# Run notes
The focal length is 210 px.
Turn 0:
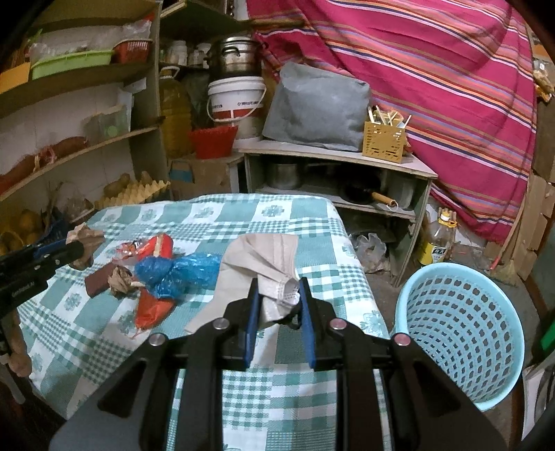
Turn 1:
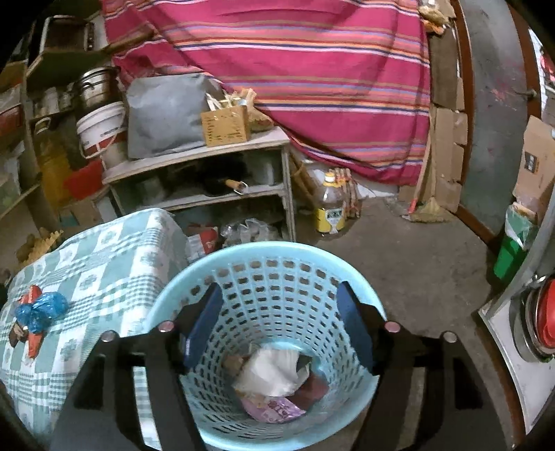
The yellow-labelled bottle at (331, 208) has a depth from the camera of 1.001 m.
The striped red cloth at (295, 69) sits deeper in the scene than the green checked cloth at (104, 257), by 0.473 m.
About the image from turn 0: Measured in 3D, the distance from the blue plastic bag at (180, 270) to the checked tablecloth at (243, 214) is 0.233 m.
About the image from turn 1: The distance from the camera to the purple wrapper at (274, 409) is 0.227 m.
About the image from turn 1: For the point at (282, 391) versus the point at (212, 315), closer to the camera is the point at (212, 315).
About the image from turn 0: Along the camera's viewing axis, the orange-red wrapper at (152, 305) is 0.231 m out.
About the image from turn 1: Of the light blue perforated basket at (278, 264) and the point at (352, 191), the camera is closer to the light blue perforated basket at (278, 264).
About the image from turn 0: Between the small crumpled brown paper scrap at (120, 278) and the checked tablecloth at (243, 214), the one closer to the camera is the small crumpled brown paper scrap.
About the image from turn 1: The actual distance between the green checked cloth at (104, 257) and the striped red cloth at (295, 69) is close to 1.032 m.
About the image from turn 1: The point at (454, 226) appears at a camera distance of 1.033 m.
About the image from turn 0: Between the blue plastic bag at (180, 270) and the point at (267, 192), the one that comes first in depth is the blue plastic bag at (180, 270).
